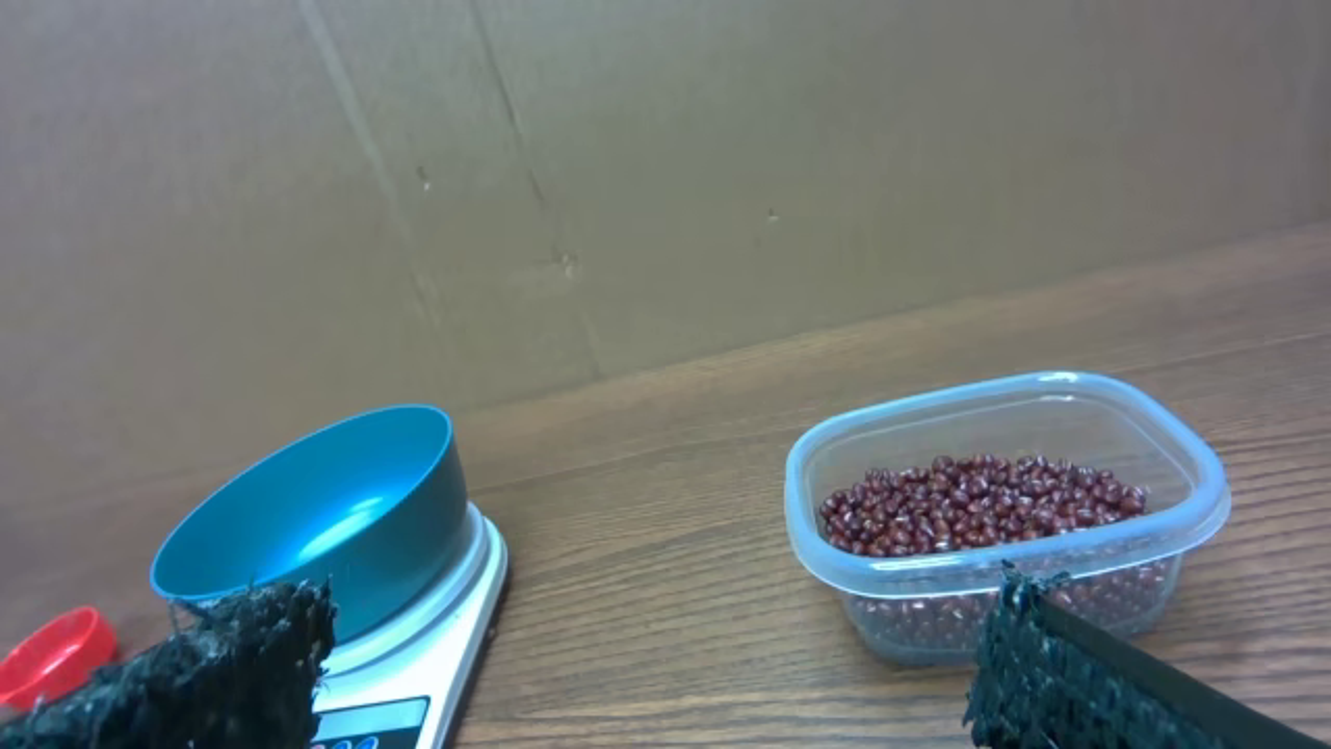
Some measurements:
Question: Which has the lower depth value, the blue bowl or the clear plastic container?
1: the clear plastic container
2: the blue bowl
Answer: 1

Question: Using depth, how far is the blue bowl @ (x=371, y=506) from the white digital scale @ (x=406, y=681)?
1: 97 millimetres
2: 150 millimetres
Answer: 2

